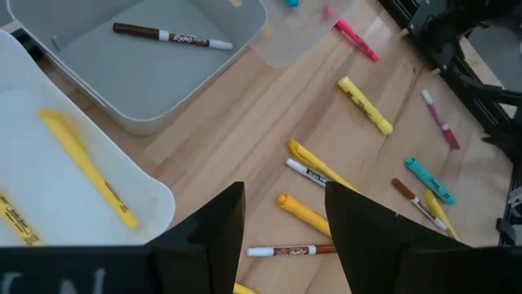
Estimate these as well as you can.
Cropping in from just one edge, from which edge, top or bottom, would the brown marker at <149, 33> survive longer than the yellow marker at <363, 103>? Answer in JSON. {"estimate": "bottom"}
Suppose someone pokes the brown marker at <149, 33> so it slides left in the picture; does it go toward the centre or away from the centre of the frame? Answer in JSON. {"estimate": "away from the centre"}
If the photo is rotated 90 degrees clockwise, which ends up farther right: the yellow marker at <363, 103> or the brown marker at <149, 33>? Answer in JSON. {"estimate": "the brown marker"}
After turning the printed photo 180 degrees, which side of the brown marker at <149, 33> is the yellow marker at <363, 103> on, left or right? Answer in JSON. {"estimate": "left"}
